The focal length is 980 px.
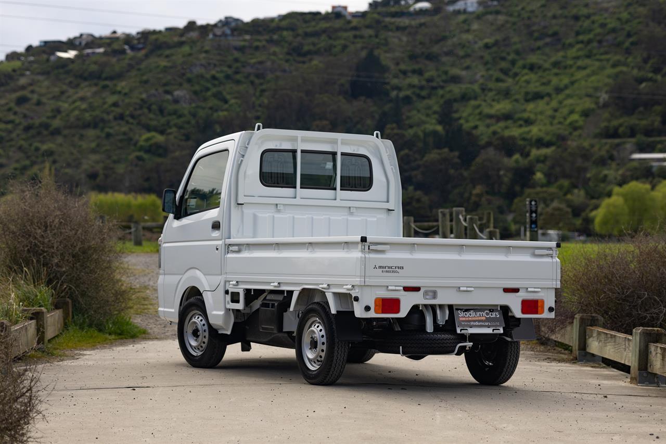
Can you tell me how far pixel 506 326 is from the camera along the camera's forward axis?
9.46 meters

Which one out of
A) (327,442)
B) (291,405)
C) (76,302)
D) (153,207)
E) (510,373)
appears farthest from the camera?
(153,207)

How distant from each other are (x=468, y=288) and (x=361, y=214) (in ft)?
9.51

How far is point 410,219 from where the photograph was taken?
2747cm

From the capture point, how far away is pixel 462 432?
7.24 metres

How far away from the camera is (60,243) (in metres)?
13.8

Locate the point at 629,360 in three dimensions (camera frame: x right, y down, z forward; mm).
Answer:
(3167, 1479, 10461)

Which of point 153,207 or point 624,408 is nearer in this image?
point 624,408

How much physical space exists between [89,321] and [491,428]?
27.8 feet

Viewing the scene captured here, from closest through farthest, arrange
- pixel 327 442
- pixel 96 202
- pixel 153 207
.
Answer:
pixel 327 442 < pixel 96 202 < pixel 153 207

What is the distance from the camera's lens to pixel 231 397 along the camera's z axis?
880cm

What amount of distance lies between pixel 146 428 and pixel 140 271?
709 inches

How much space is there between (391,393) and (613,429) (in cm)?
232

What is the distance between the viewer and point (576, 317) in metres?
11.8

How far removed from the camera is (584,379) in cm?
1053

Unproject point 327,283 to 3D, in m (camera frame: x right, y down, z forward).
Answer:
(-0.05, 0.57, 9.06)

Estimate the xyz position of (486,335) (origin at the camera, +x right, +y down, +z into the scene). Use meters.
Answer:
(1.45, 1.08, 9.24)

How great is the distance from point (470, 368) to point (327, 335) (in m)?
1.98

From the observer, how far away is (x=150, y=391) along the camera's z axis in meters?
9.25

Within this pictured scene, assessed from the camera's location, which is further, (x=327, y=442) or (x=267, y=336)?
(x=267, y=336)

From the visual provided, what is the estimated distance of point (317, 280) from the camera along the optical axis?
9.19 meters

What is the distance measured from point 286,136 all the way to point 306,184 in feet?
1.99

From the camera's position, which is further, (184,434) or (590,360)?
(590,360)
